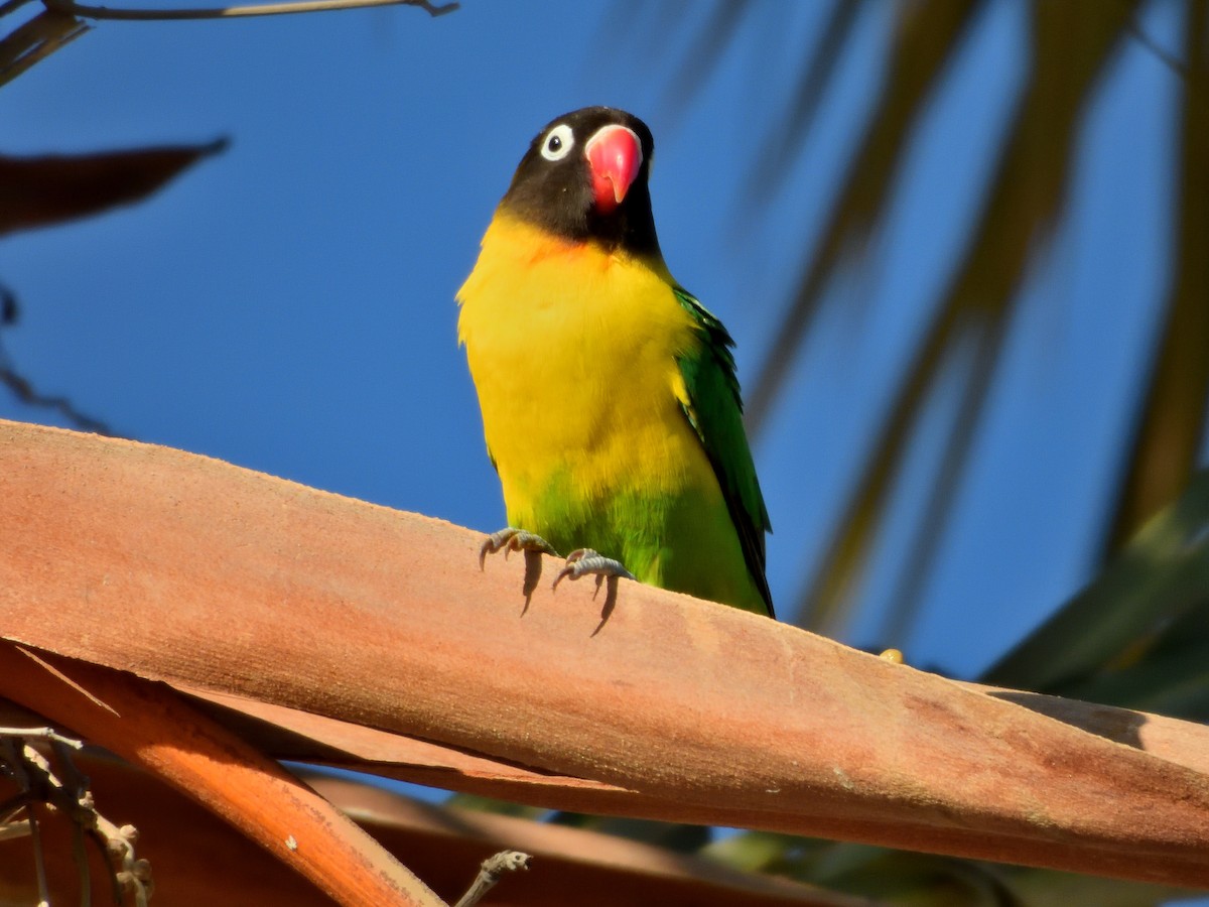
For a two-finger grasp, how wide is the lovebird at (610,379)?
5.3 cm.
